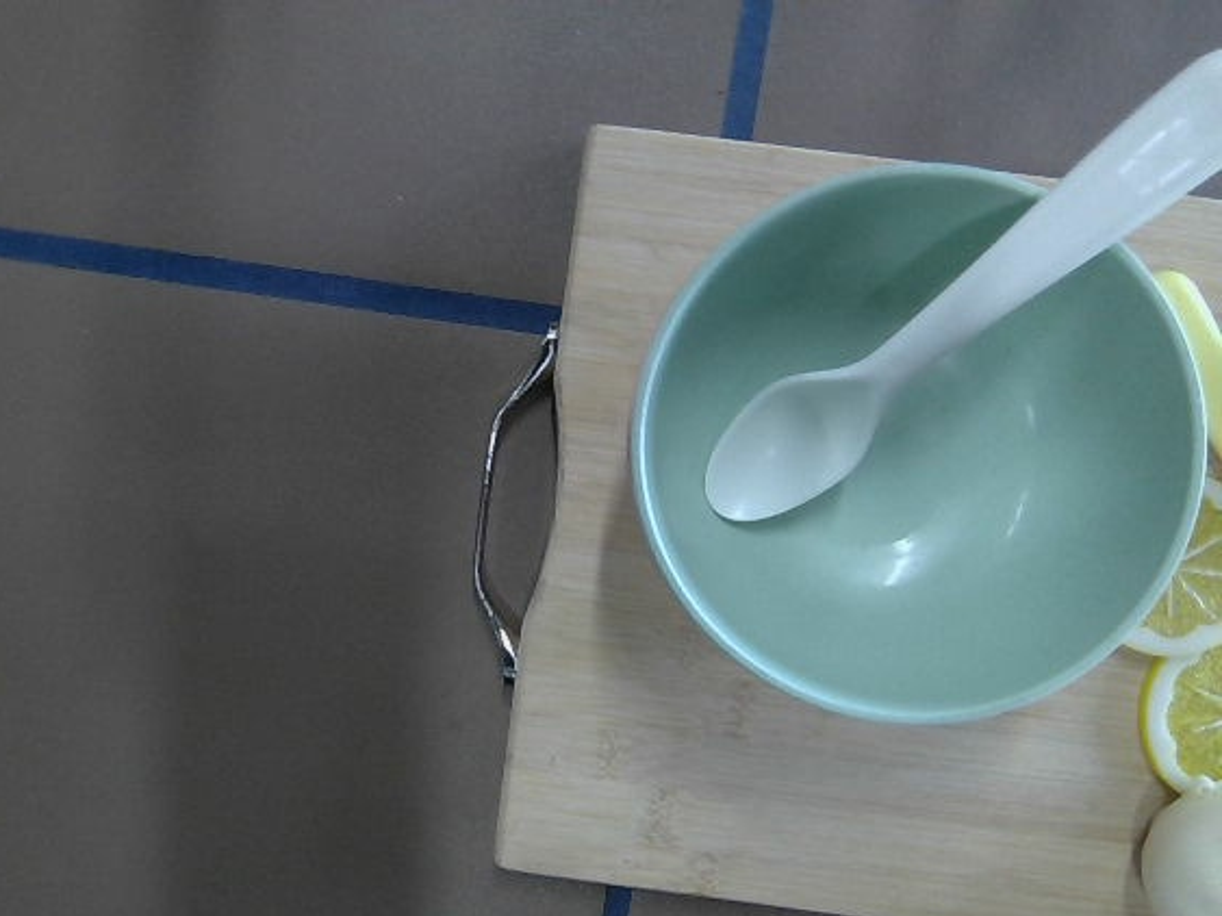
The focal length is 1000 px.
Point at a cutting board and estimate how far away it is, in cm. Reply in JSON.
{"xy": [665, 771], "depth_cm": 32.2}
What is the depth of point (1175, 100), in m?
0.216
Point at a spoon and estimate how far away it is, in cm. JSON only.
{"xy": [804, 433], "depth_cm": 27.9}
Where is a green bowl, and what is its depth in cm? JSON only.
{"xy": [1008, 530], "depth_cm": 28.0}
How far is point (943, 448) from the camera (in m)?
0.291
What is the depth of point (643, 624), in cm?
32.0
